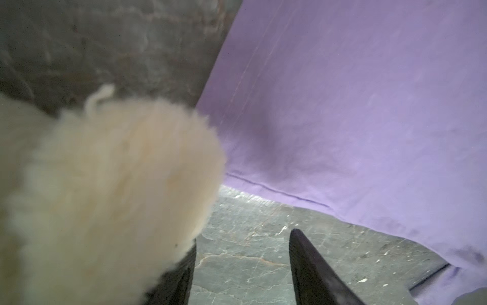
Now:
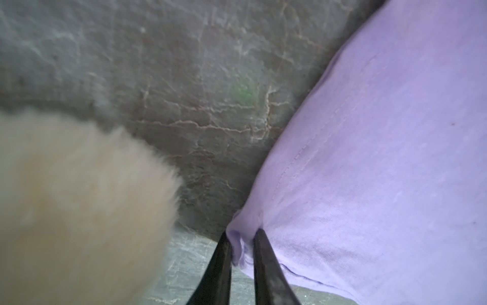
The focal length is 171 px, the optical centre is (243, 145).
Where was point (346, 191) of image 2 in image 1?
[315, 93]
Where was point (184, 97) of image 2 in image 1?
out of view
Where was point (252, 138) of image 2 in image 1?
[205, 30]
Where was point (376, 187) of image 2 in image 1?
[347, 87]
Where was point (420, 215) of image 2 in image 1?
[395, 120]
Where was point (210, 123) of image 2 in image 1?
[155, 10]
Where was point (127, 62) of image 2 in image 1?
out of view
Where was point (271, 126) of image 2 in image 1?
[224, 13]
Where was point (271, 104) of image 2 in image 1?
out of view
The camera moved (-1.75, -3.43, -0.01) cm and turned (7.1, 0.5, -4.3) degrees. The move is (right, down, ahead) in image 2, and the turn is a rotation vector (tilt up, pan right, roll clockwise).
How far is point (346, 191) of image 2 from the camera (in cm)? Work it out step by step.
Match in image 1: (315, 93)
Lens distortion: small
Corrected for the turn = (315, 93) rotated by (-7.1, -0.5, 4.3) degrees = (314, 121)
Shift in y = 121 - 191 = -70 px
Pixels from centre = 121 - 145 = -24 px
Depth = (focal length * move down - pixels from centre * move ahead) / shift = (171 * (-3.43) - (-24) * (-0.01)) / (-70) = (-586.53 - 0.24) / (-70) = -586.77 / (-70) = 8.4 cm
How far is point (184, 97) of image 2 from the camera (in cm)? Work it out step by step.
Match in image 1: out of view, so can't triangulate
Estimated depth: about 6.8 cm
